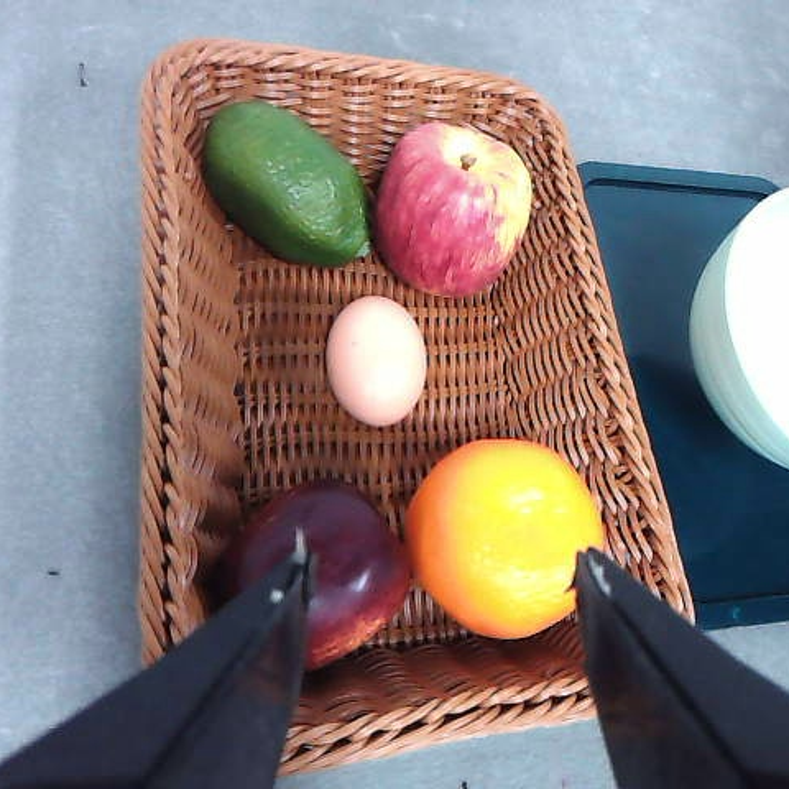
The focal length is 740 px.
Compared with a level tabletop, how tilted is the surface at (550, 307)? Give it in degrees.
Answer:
64
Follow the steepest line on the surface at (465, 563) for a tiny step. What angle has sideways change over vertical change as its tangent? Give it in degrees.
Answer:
53
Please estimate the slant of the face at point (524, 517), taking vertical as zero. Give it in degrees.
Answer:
82
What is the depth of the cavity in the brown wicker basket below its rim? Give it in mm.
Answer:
56
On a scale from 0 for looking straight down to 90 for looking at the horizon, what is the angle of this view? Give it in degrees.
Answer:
27
